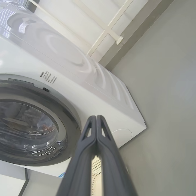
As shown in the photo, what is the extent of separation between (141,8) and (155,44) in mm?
466

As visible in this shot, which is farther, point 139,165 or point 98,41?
point 98,41

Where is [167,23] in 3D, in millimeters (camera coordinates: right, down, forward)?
(462, -496, 904)

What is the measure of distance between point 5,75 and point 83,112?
266 millimetres

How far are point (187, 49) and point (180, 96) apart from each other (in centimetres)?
26.2

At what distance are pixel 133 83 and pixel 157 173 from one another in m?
0.530

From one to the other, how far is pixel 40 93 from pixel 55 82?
0.194 feet

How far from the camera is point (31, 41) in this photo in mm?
383

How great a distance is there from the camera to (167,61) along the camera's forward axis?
73.0 cm

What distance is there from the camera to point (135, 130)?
1.926 ft

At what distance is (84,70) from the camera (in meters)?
0.502

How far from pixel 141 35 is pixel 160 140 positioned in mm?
907

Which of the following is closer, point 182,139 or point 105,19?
point 182,139

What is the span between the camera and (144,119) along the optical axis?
2.102 ft

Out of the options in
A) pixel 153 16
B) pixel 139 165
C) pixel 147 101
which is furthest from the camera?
pixel 153 16

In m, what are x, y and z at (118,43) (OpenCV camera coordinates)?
(0.182, -0.487, 1.198)

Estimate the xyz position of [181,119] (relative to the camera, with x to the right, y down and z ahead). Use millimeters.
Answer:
(303, 79, 503)

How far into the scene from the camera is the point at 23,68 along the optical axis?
0.370 meters

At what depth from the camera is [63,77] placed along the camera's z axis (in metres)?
0.397

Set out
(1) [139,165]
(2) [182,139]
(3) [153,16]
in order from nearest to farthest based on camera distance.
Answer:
1. (2) [182,139]
2. (1) [139,165]
3. (3) [153,16]

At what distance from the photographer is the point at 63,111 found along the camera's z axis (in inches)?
16.48

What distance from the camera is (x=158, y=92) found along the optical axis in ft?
2.167

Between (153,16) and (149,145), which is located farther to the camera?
(153,16)
